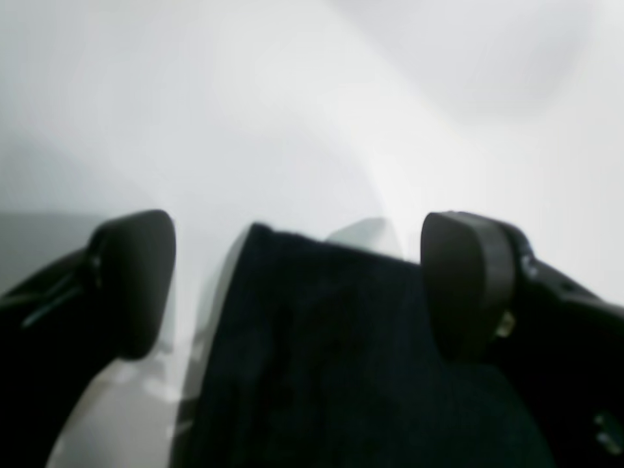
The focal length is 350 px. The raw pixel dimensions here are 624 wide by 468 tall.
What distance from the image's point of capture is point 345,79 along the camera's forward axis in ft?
0.46

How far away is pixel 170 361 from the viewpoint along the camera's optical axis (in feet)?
0.43

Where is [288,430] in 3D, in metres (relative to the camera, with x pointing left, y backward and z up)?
(0.009, -0.138, -0.078)

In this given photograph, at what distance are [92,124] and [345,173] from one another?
0.09 meters

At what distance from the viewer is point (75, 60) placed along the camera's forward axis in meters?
0.12

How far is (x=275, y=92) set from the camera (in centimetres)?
13.5

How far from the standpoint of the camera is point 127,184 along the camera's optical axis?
0.13 m

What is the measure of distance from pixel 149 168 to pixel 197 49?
48mm

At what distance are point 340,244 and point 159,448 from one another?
0.344 ft

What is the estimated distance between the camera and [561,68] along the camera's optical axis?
157 mm

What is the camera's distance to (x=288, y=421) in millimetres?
138

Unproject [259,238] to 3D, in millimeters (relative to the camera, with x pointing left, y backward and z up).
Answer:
(20, -135, -2)

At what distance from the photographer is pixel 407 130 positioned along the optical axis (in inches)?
5.73

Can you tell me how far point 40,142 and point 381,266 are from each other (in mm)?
133

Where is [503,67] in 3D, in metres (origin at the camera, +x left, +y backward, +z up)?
(-0.082, -0.152, 0.071)

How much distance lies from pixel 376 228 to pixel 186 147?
0.08 metres

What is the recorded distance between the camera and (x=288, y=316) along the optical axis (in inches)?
5.40

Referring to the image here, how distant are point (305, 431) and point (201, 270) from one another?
0.08 meters
